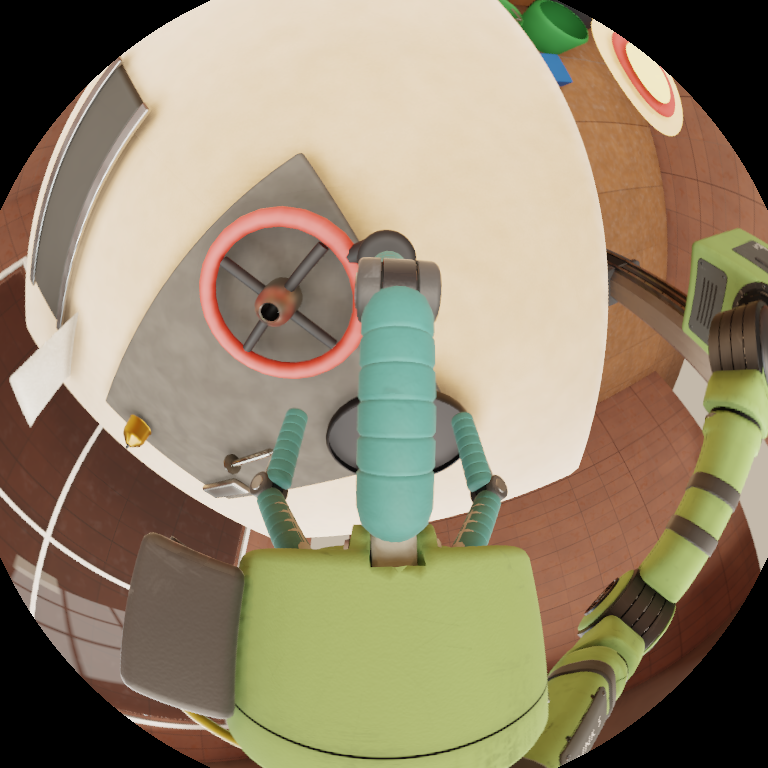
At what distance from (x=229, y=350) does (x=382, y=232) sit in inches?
7.43

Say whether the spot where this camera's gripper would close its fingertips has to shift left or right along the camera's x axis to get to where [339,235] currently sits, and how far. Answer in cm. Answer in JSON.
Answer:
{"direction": "left", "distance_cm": 3.0}

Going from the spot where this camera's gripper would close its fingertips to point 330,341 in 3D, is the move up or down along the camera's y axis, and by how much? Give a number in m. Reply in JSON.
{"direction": "up", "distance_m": 0.034}

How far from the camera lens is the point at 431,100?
108mm

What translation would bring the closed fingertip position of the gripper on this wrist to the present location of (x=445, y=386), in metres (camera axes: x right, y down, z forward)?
(0.076, 0.006, 0.175)

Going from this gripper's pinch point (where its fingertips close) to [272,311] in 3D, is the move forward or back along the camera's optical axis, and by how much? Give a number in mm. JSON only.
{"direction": "forward", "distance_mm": 61}

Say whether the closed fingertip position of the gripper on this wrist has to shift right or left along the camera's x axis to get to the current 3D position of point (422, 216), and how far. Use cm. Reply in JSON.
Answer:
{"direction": "right", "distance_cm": 3.4}

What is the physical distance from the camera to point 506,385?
1.005 feet

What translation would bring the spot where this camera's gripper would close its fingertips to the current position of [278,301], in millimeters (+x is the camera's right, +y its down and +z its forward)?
(-78, -59, 42)

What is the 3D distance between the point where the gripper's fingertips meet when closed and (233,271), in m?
0.153

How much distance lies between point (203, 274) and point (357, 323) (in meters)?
0.142

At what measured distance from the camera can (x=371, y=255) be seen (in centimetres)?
10.5

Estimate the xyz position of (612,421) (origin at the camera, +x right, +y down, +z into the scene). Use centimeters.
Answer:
(229.1, 37.6, 179.8)

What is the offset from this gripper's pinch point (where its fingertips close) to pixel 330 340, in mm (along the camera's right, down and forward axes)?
(-45, -35, 83)

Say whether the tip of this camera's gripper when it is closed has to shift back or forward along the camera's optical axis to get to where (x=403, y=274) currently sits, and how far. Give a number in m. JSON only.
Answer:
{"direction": "back", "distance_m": 0.088}

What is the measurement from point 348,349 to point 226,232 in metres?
0.143

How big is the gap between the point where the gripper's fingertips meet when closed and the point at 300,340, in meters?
0.145

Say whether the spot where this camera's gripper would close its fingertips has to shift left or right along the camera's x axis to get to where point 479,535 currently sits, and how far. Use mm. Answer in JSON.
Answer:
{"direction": "right", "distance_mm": 39}

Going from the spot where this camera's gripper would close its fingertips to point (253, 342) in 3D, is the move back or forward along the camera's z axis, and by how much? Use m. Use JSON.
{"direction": "forward", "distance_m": 0.080}

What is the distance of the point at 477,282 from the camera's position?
0.722 ft
